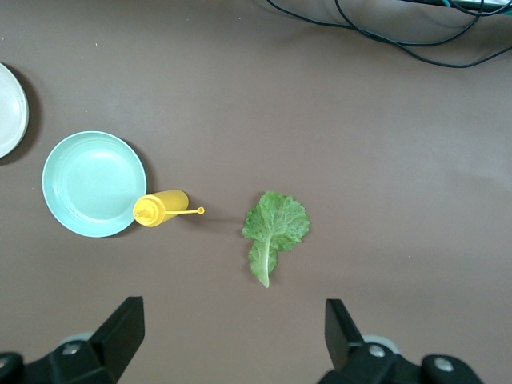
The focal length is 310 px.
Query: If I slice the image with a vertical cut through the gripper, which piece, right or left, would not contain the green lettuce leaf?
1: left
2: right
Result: 1
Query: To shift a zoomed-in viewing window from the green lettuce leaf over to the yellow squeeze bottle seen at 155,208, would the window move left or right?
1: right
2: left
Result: 2
